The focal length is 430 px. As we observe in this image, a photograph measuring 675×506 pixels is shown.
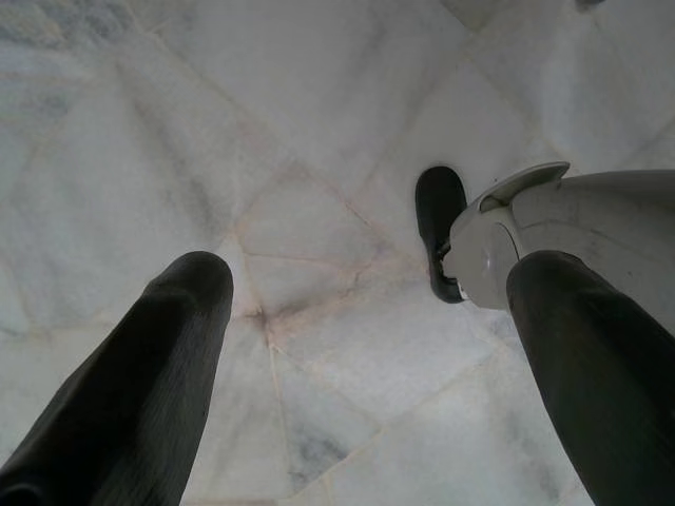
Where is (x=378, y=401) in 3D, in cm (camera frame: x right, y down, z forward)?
(5.5, 21.6, 62.7)

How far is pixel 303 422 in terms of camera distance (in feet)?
2.098

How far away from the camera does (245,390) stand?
64.0 cm

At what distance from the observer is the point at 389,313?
0.608 m

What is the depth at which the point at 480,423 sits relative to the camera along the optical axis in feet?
2.039

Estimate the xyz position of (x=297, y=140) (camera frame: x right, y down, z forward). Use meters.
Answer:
(-0.058, -0.154, 0.584)

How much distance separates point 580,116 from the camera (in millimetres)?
558

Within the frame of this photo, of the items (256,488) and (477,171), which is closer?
(477,171)

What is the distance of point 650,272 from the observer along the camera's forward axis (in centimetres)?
14.9

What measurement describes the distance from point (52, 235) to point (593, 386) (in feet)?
2.409

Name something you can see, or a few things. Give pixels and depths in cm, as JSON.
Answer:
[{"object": "floor", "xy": [212, 127], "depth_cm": 59.0}]

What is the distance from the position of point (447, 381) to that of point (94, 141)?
0.609 metres

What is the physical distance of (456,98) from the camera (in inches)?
22.19

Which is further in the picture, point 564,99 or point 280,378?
point 280,378

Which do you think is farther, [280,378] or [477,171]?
[280,378]

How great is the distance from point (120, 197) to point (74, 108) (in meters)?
0.139

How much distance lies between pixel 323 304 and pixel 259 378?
0.150 metres

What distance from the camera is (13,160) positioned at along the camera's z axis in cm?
62.0
